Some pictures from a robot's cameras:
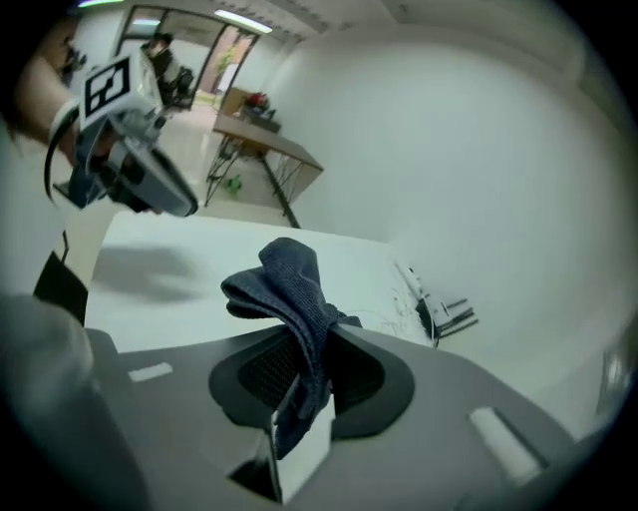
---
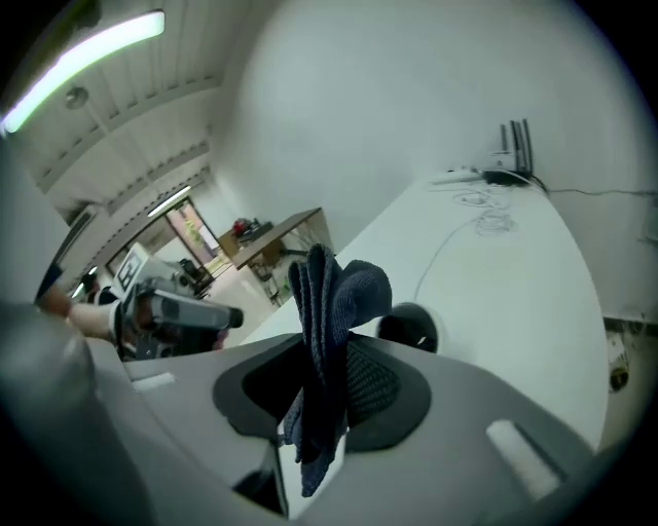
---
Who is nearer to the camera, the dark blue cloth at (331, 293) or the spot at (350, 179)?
the dark blue cloth at (331, 293)
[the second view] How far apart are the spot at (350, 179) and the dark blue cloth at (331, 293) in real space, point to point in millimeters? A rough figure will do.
approx. 1184 millimeters
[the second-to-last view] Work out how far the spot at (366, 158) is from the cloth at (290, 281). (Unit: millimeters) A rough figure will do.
approx. 1233 millimeters
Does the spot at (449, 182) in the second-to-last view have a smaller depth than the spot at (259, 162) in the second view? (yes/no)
yes
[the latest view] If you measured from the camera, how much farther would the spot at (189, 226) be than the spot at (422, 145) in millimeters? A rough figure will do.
approx. 2648 millimeters
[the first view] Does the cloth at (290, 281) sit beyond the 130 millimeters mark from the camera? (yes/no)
no
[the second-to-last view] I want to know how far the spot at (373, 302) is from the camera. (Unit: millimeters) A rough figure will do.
approx. 464 millimeters
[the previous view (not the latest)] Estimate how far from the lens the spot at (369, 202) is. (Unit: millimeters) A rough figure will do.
approx. 1034 millimeters
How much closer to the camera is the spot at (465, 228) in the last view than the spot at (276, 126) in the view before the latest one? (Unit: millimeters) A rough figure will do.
1548 millimeters
